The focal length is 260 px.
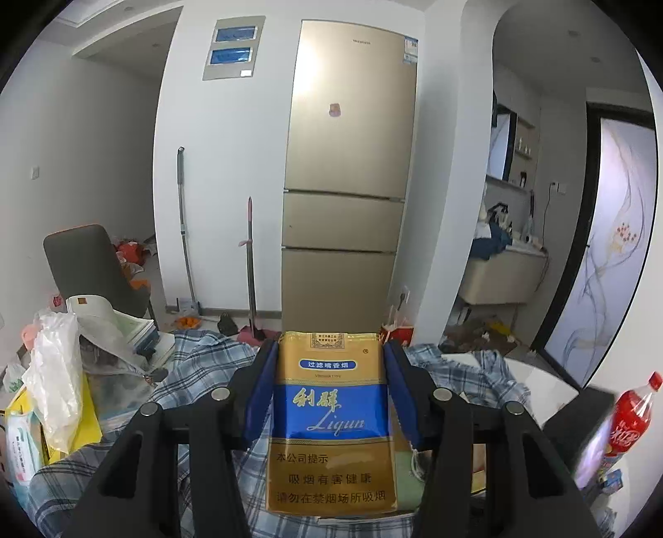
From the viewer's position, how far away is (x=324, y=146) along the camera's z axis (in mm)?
915

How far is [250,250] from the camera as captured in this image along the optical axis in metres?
1.244

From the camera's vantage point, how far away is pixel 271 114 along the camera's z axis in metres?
1.229

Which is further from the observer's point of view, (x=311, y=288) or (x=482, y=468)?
(x=311, y=288)

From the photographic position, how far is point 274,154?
1336 millimetres

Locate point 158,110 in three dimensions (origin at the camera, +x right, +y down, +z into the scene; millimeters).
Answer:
(-1108, -1084, 1074)

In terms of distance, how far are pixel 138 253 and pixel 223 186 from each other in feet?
5.658

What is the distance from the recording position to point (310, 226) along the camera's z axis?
1054 mm

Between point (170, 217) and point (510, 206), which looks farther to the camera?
point (510, 206)

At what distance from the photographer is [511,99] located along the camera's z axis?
4.061 ft

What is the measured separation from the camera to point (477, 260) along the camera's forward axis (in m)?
1.330

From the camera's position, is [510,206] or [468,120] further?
[510,206]

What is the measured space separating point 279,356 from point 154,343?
46.0 centimetres

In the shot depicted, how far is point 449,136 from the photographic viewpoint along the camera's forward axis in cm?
105.7

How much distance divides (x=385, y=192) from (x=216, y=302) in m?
1.368

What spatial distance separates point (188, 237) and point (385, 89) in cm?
143.3

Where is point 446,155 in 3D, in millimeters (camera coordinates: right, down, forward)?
(593, -638, 1104)
